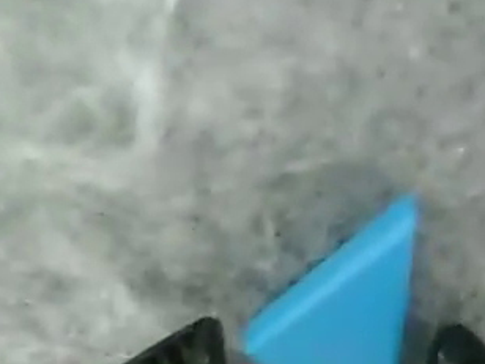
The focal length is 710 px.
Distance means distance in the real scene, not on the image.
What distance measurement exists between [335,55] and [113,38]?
0.031 metres

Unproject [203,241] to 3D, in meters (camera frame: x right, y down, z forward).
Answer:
(-0.006, 0.010, 0.114)

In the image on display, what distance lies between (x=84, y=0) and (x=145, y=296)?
48mm

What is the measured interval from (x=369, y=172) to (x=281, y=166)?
13 millimetres

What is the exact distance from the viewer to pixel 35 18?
102 mm

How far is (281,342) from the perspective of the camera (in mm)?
111

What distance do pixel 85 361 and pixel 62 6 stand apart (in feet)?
0.197

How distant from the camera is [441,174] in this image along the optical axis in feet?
0.355

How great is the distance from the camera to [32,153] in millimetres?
109

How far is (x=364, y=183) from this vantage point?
4.30 inches

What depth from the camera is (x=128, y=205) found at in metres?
0.112

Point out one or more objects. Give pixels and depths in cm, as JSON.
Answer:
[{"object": "blue triangle", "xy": [343, 327], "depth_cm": 11.1}]

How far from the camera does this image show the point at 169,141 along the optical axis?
0.354ft

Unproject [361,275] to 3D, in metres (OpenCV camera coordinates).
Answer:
(0.018, 0.014, 0.108)

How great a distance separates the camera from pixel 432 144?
10.6 centimetres
